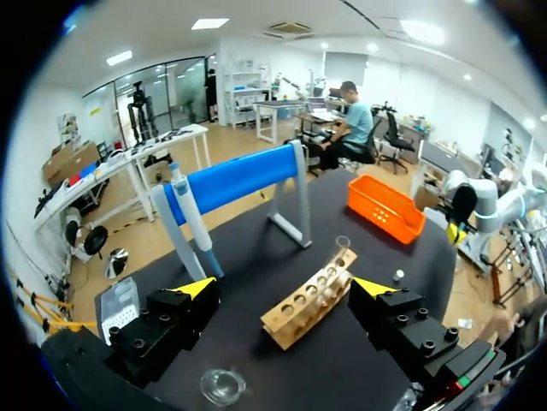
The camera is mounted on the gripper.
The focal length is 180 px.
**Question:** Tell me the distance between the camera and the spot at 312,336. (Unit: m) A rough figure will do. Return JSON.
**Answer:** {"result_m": 0.3}

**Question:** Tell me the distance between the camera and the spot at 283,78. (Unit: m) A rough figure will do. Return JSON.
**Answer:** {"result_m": 2.2}

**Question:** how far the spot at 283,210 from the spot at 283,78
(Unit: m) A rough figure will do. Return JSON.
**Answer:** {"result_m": 2.5}

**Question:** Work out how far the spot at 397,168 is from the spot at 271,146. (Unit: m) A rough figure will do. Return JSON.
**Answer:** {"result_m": 2.3}

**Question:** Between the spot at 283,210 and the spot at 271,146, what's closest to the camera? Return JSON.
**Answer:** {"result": "spot at 283,210"}

